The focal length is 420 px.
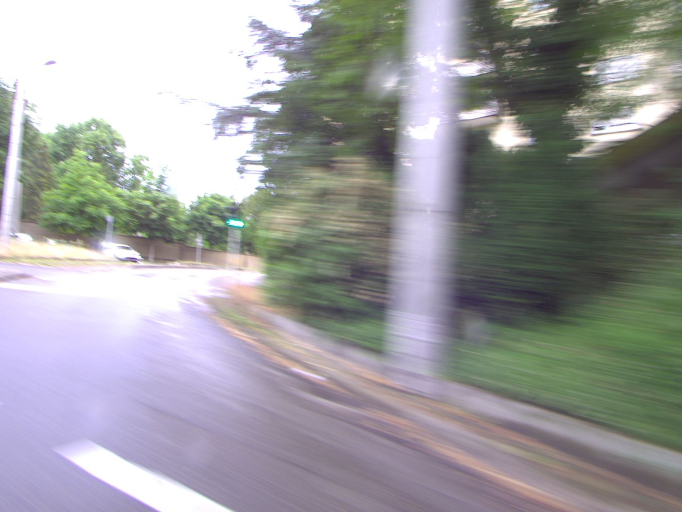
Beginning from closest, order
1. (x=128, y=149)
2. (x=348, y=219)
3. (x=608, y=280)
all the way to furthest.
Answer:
1. (x=348, y=219)
2. (x=608, y=280)
3. (x=128, y=149)

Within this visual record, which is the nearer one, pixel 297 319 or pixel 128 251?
pixel 297 319

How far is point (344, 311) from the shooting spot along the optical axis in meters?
6.33

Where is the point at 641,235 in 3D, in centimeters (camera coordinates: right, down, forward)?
(435, -28, 618)

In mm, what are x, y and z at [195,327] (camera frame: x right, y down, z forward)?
(-2801, 1336, 8027)

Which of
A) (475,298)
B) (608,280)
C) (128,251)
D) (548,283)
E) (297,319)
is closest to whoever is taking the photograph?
(548,283)

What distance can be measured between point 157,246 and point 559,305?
152 ft

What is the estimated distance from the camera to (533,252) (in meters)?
4.88

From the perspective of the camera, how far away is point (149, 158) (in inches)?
2501

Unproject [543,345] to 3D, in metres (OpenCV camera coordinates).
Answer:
(2.20, 0.94, 4.58)

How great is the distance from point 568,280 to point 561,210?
824 mm

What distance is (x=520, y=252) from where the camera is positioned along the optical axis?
4950 millimetres

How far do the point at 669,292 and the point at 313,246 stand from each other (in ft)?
14.3

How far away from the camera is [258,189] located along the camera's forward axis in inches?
377

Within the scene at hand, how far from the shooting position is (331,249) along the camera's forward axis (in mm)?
6082

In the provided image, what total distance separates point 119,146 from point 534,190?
227ft

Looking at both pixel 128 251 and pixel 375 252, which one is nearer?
pixel 375 252

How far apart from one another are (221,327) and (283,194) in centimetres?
292

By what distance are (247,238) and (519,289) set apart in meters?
51.2

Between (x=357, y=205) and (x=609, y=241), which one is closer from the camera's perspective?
(x=609, y=241)

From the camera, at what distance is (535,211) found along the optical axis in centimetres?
486

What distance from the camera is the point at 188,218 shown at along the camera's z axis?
45303 millimetres

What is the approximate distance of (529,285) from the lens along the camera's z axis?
4.93m
